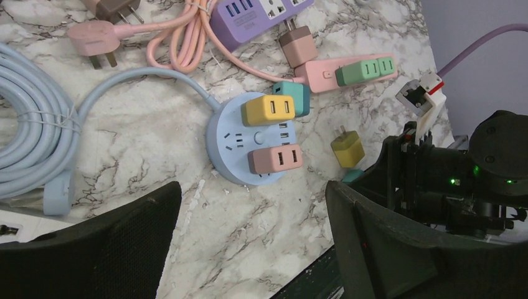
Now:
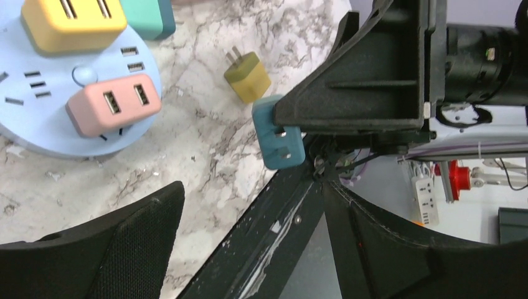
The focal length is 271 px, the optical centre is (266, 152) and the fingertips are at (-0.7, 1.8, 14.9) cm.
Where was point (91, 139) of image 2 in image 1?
[255, 175]
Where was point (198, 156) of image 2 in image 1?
[303, 199]
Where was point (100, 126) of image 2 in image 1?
[272, 170]
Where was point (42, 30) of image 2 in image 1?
[256, 116]
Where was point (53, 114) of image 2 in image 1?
[242, 157]
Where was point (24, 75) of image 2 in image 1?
[235, 135]
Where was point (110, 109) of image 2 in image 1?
[278, 161]
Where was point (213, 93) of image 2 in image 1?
[321, 156]
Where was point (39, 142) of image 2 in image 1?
[232, 171]
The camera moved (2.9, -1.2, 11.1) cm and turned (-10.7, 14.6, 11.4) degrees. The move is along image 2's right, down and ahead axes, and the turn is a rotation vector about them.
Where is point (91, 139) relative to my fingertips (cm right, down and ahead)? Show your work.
Match in image 1: (255, 175)
Lens distortion: small
Corrected for the turn = (255, 175) rotated by (10.7, -14.6, -11.4) degrees = (184, 133)
Parallax in x = 184 - 91 = 93 px
Pixels from centre = 184 - 266 = -82 px
Depth = (focal length * move right - pixels from centre * move ahead) / parallax = (271 * 2.9 - (-82) * 11.1) / 93 = (785.9 - (-910.2)) / 93 = 1696.1 / 93 = 18.2 cm
Right of the camera = (x - centre x) * depth / focal length = (91 - 266) * 18.2 / 271 = -11.8 cm
Down from the camera = (y - centre y) * depth / focal length = (139 - 152) * 18.2 / 271 = -0.9 cm
Offset = (right, down, depth) - fingertips = (-11.8, -0.9, 18.2) - (-0.7, 1.8, 14.9) = (-11.1, -2.7, 3.3) cm
Would closing now pinch that exact spot? no
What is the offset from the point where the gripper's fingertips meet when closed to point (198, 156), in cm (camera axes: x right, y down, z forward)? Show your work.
Match in image 1: (303, 199)
Lens distortion: small
Corrected for the turn = (303, 199) rotated by (10.7, -14.6, -11.4) degrees = (237, 147)
Parallax in x = 237 - 198 = 39 px
Pixels from centre = 237 - 266 = -29 px
Depth = (focal length * move right - pixels from centre * move ahead) / parallax = (271 * 2.9 - (-29) * 11.1) / 39 = (785.9 - (-321.9)) / 39 = 1107.8 / 39 = 28.4 cm
Right of the camera = (x - centre x) * depth / focal length = (198 - 266) * 28.4 / 271 = -7.1 cm
Down from the camera = (y - centre y) * depth / focal length = (156 - 152) * 28.4 / 271 = 0.4 cm
Offset = (right, down, depth) - fingertips = (-7.1, 0.4, 28.4) - (-0.7, 1.8, 14.9) = (-6.4, -1.4, 13.5) cm
Would closing now pinch that exact spot? no
